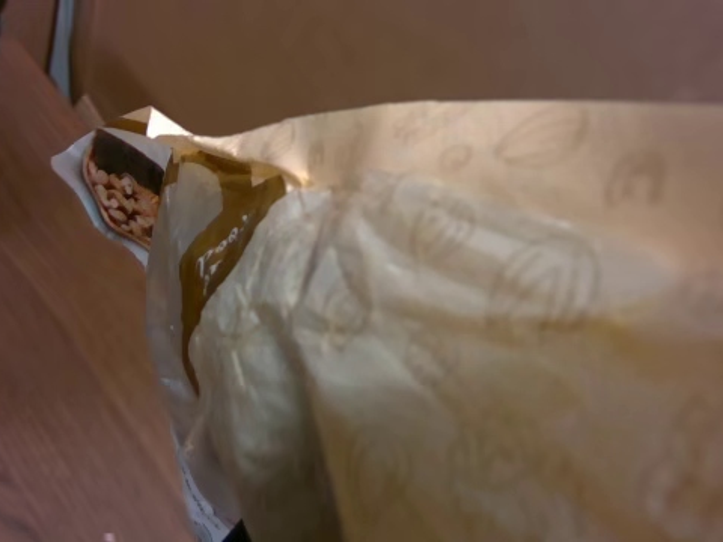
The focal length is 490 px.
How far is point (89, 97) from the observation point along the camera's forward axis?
0.691 metres

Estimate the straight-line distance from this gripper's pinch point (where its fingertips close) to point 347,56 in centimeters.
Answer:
38.1

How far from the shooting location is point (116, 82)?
0.638 meters

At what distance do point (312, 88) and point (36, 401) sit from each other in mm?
358

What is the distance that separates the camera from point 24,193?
1.769ft

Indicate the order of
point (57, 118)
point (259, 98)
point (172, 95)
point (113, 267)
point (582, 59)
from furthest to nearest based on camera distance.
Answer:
point (57, 118) > point (172, 95) > point (113, 267) > point (259, 98) > point (582, 59)

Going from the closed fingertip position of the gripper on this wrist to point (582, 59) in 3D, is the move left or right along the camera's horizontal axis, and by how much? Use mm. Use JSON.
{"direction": "right", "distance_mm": 146}

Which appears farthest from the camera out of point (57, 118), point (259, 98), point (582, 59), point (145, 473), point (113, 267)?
point (57, 118)

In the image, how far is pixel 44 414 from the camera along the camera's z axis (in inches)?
15.73

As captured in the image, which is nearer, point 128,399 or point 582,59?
point 582,59

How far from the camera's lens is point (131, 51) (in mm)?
601

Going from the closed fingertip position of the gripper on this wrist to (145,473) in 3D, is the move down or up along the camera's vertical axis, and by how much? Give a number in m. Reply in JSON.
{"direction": "down", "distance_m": 0.136}

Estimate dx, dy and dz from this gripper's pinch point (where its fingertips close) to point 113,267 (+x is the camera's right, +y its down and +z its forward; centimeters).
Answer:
(-26.9, -3.9, 43.4)

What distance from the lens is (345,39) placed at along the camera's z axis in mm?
406

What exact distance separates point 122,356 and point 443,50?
1.294 feet

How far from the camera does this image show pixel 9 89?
0.639 m

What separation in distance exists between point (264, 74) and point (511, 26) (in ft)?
0.796

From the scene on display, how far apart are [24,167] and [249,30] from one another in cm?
32.0

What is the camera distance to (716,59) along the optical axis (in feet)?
0.932

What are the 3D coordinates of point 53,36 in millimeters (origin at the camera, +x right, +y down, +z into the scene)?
(-439, -334, 685)

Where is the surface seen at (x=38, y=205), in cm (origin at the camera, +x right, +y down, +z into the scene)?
(-35.9, -7.3, 53.7)

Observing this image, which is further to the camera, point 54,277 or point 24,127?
point 24,127

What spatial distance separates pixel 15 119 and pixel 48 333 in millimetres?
331

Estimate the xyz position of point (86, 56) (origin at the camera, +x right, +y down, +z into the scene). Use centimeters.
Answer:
(-38.1, -29.7, 66.7)

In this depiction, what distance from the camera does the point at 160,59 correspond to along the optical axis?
1.875 feet

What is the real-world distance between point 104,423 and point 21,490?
7.3 cm

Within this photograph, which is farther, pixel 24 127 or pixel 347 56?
pixel 24 127
